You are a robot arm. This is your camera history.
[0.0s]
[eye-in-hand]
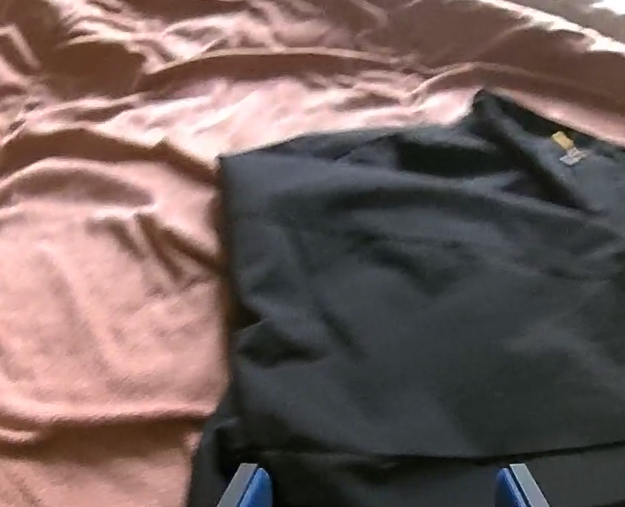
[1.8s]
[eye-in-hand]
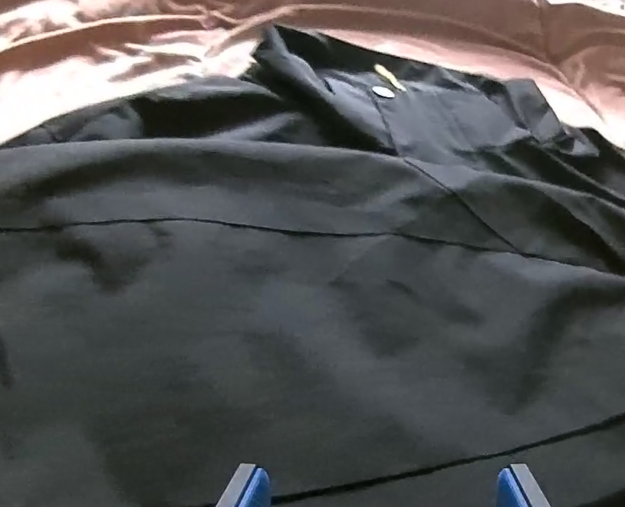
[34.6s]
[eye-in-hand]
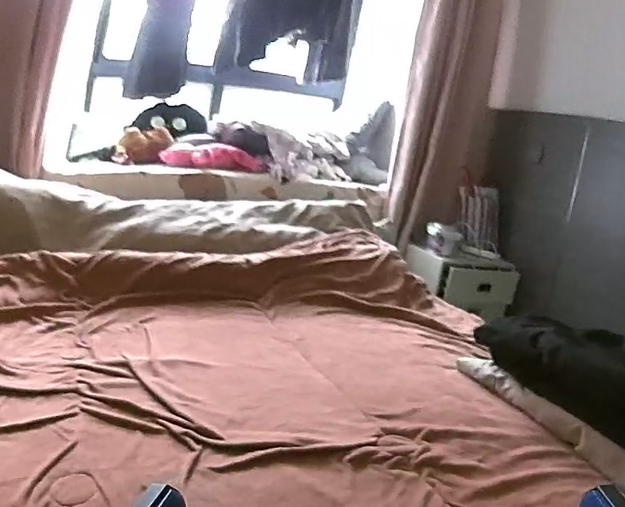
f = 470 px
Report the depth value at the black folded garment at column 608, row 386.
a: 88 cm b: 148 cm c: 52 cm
c
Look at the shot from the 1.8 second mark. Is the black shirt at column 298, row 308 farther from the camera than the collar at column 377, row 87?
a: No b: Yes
a
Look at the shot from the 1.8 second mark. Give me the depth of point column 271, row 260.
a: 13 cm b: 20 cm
b
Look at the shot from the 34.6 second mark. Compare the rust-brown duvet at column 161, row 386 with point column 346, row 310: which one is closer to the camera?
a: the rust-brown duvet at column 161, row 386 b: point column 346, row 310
a
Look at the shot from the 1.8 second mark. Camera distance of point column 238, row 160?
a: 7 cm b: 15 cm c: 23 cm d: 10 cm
c
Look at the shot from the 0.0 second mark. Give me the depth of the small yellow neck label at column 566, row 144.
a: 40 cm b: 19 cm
a
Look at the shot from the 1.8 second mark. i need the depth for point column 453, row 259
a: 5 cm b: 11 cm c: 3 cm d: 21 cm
d
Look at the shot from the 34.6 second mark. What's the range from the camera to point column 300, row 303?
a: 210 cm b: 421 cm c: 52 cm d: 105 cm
d
